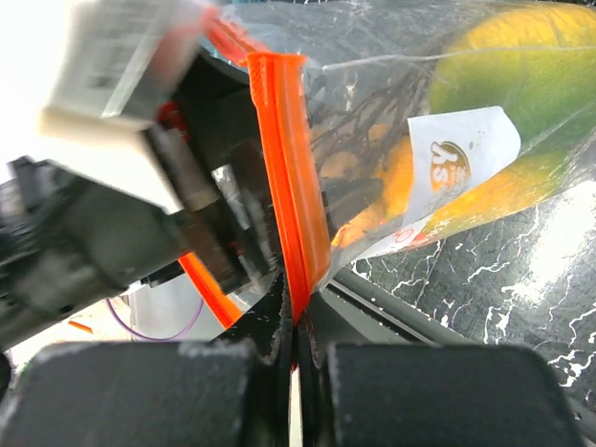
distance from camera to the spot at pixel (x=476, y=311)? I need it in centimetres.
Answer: The range from the camera to the spot at pixel (x=476, y=311) is 36.2 centimetres.
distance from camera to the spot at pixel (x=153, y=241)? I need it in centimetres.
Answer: The range from the camera to the spot at pixel (x=153, y=241) is 13.8 centimetres.
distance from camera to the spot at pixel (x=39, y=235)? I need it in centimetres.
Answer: The range from the camera to the spot at pixel (x=39, y=235) is 12.2 centimetres.
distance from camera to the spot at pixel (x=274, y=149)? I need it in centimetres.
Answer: The range from the camera to the spot at pixel (x=274, y=149) is 9.5 centimetres.
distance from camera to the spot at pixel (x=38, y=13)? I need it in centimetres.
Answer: The range from the camera to the spot at pixel (x=38, y=13) is 6.7 centimetres.
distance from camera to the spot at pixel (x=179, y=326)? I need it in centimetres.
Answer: The range from the camera to the spot at pixel (x=179, y=326) is 79.1 centimetres.
